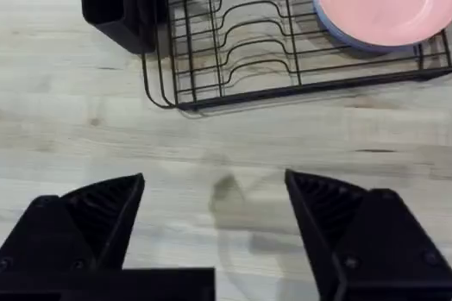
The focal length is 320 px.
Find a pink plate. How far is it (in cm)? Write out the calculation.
Pixel: (387, 22)
Edges: (333, 23), (449, 23)
Size in pixels = 449 - 333 = 116 px
True size ≈ 13.2 cm
Distance from the camera = focal length × true size / size in pixels = 320 × 13.2 / 116 = 36.4 cm
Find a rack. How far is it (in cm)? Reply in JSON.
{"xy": [247, 51], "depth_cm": 46.3}
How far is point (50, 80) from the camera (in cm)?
50.2
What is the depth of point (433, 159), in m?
0.418
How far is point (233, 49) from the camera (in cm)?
46.5
